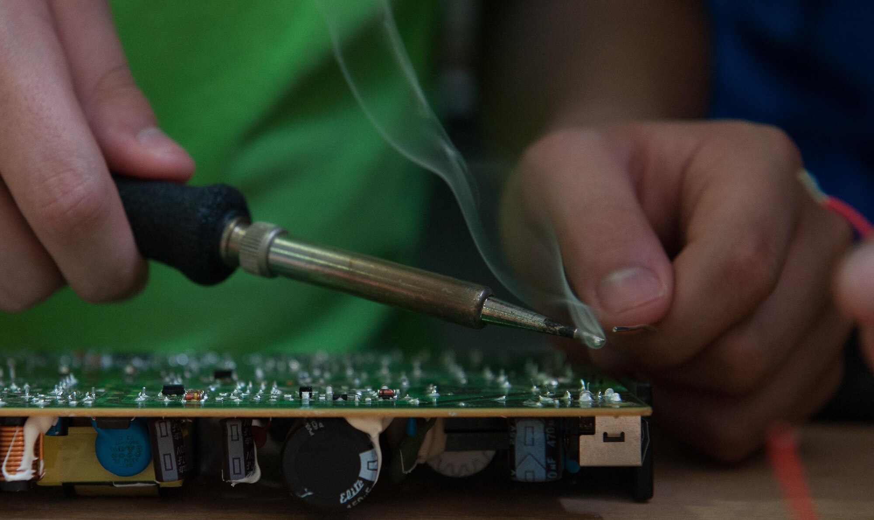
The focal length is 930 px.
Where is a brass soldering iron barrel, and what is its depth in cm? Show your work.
Location: (353, 273)
Opposite edges: (224, 239), (481, 307)
Span in pixels = sqrt((481 - 224)^2 + (307 - 239)^2) = 266 px
True span: about 6.9 cm
Depth = focal length * true span / span in pixels = 930 * 6.9 / 266 = 24.1 cm
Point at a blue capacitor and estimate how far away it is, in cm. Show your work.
Location: (124, 448)
Opposite edges: (94, 453), (150, 444)
Span in pixels = sqrt((150 - 94)^2 + (453 - 444)^2) = 57 px
True span: about 1.3 cm
Depth = focal length * true span / span in pixels = 930 * 1.3 / 57 = 21.2 cm
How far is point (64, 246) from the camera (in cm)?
27.6
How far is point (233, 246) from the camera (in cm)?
27.1
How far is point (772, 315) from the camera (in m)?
0.271
